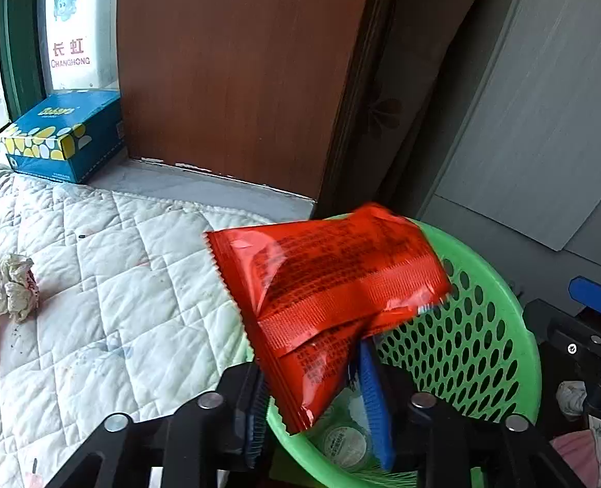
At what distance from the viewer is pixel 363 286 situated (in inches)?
4.40

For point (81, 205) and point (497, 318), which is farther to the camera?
point (81, 205)

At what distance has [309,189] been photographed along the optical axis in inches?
15.51

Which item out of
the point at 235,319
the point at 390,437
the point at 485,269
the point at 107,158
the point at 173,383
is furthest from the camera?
the point at 107,158

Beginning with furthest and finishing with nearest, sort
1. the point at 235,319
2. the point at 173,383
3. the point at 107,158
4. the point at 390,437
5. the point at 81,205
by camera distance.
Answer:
the point at 107,158 > the point at 81,205 > the point at 235,319 > the point at 173,383 > the point at 390,437

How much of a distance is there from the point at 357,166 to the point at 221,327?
21.49 inches

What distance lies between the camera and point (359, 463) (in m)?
0.322

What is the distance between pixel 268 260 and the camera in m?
0.112

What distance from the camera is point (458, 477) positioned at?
0.150 ft

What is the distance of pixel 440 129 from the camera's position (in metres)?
0.564

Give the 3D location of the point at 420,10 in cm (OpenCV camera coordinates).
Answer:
(20.9, -42.7, 42.8)

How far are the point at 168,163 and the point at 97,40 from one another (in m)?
0.641

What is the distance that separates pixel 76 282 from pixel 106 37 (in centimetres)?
81.0

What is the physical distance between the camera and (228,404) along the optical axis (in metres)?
0.076

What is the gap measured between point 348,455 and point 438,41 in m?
0.684

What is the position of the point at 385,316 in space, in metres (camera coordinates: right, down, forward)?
(0.031, 0.026, 0.110)

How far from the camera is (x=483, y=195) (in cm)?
55.5

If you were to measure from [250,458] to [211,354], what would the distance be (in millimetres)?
195

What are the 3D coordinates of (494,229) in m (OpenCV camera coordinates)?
(0.420, -0.038, 0.600)

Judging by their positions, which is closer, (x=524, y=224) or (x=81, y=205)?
(x=81, y=205)

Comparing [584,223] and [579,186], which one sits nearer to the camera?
[579,186]

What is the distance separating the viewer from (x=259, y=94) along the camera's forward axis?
0.319 meters

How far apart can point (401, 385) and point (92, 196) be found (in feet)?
1.395
